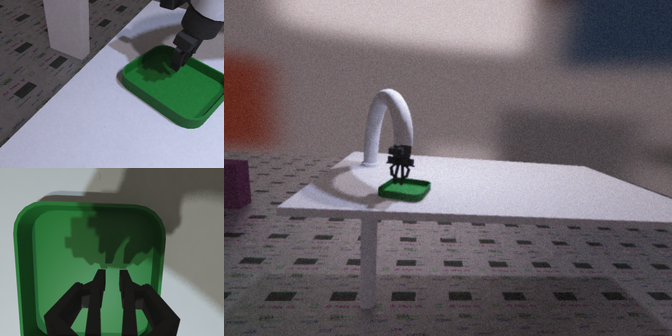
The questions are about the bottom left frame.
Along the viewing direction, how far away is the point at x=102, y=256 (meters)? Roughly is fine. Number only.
0.15
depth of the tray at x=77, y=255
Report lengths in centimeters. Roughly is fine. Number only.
15
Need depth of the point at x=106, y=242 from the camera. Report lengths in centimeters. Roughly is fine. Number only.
15
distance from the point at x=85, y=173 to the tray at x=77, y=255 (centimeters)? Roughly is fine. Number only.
10
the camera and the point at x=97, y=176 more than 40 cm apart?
No.
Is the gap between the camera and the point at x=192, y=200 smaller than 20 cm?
Yes.
